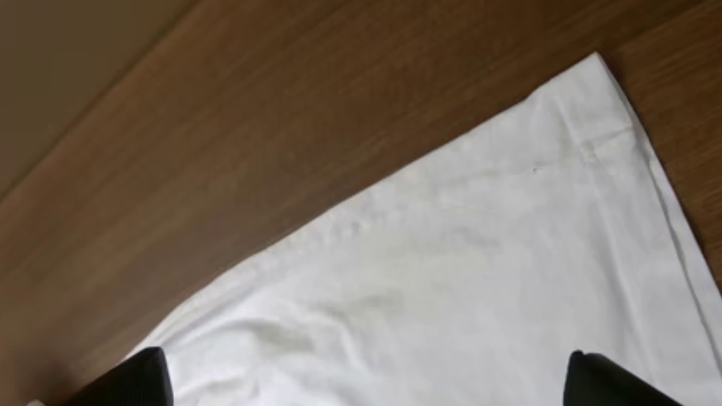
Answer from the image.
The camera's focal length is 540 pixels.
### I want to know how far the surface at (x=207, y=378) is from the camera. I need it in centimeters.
37.5 cm

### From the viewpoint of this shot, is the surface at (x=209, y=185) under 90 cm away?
yes

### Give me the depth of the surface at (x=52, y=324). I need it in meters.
0.510 m

